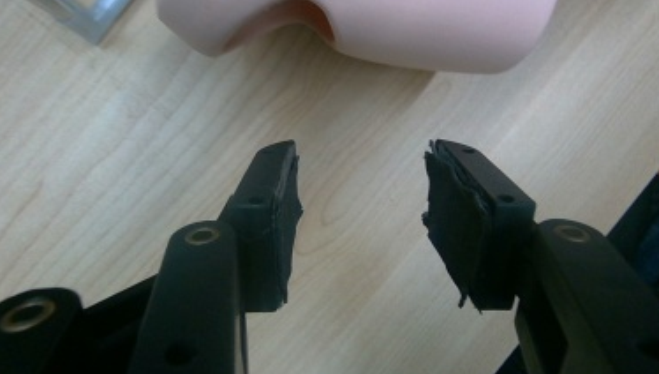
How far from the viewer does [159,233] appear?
0.683ft

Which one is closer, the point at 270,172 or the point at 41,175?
the point at 270,172

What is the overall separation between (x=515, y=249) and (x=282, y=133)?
0.493ft

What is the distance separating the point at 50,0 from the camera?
164mm

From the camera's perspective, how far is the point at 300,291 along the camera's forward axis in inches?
8.28

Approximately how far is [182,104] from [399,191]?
12.6cm

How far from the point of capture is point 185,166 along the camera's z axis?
0.21m

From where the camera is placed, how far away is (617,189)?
0.21 m

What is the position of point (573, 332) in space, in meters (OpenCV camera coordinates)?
(0.037, 0.022, 0.058)

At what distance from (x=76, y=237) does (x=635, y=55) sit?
32.7 centimetres

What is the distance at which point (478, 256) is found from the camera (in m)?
0.08

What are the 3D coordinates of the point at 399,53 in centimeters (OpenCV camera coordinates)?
(2.9, -5.6, 15.9)

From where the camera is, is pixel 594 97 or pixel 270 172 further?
pixel 594 97

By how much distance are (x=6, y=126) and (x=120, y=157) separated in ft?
0.20

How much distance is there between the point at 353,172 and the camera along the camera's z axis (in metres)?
0.21

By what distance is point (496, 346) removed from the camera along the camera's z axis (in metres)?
0.21

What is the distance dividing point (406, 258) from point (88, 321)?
169 millimetres

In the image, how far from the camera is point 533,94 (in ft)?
0.69

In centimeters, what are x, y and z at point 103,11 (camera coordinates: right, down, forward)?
(-11.5, -8.9, 19.5)

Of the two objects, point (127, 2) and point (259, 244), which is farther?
point (127, 2)

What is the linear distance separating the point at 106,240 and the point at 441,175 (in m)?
0.19
